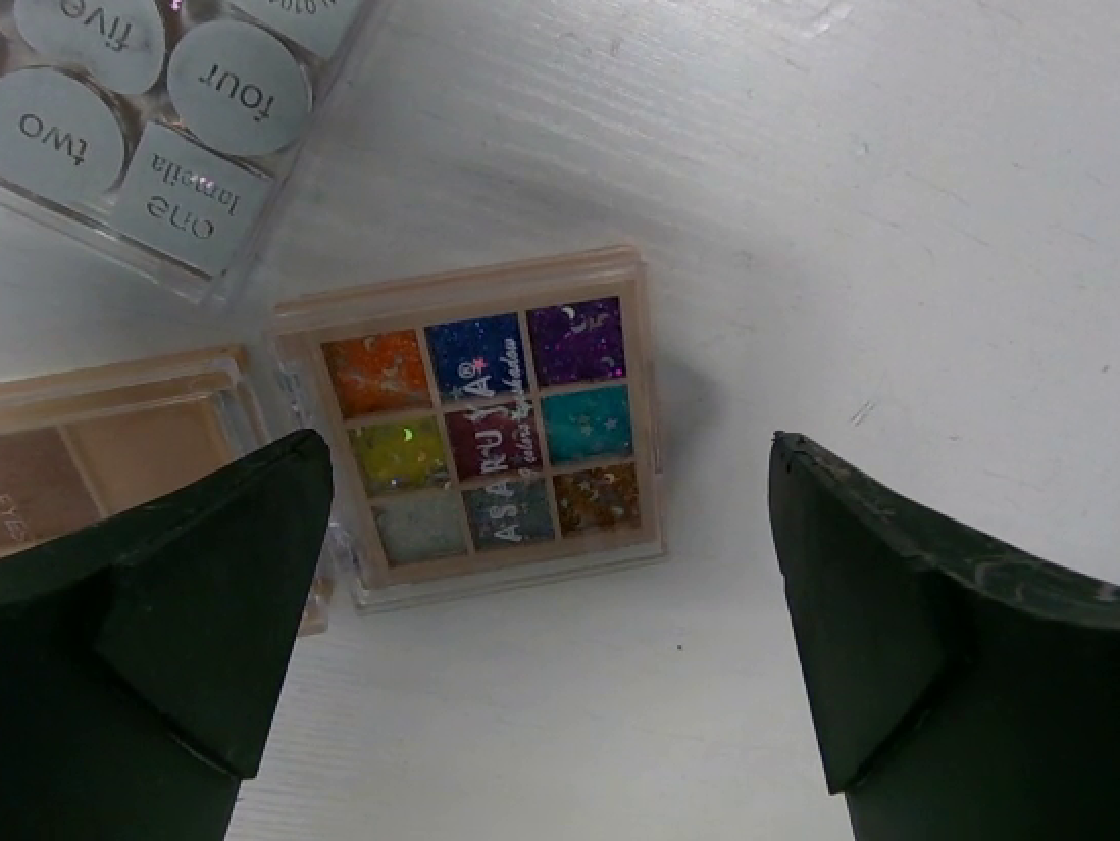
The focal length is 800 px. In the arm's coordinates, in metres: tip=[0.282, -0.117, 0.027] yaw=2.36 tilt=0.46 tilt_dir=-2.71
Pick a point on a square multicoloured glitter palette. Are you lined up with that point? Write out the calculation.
Square multicoloured glitter palette: pixel (482, 401)
Going straight down, the gripper lands at: (537, 413)
Gap right in the image: about -0.011 m
Gap up in the image: about 0.004 m
Image right, in the arm's axes = (cos(yaw), sin(yaw)) = (cos(2.36), sin(2.36)) = (-0.710, 0.704)
Image up, in the arm's axes = (-sin(yaw), cos(yaw)) = (-0.704, -0.710)
Move = gap right * image right + gap up * image up = -0.011 * (-0.710, 0.704) + 0.004 * (-0.704, -0.710) = (0.005, -0.011) m
Target = tip + move = (0.282, -0.117) + (0.005, -0.011) = (0.287, -0.128) m
Length of the move = sqrt(0.005^2 + (-0.011)^2) = 0.012 m
Lined up (within 0.02 m)? 0.012 < 0.02, so yes
